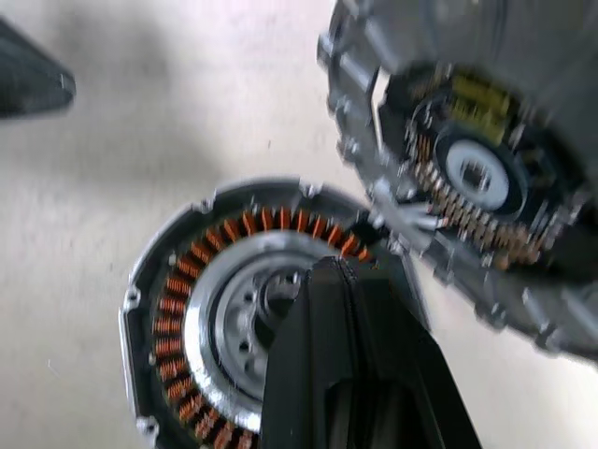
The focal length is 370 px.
* **farther item, the surface at (x=139, y=184) vs the raised lid at (x=470, y=180):** The surface at (x=139, y=184).
* **the surface at (x=332, y=63) compared to the surface at (x=277, y=375), nearer:** The surface at (x=277, y=375).
* **estimated depth of the surface at (x=361, y=278):** 0.08 meters.
* **the surface at (x=59, y=237) depth:** 0.13 meters.
* **farther from camera (the surface at (x=21, y=145) vs the surface at (x=177, y=375)):** The surface at (x=21, y=145).
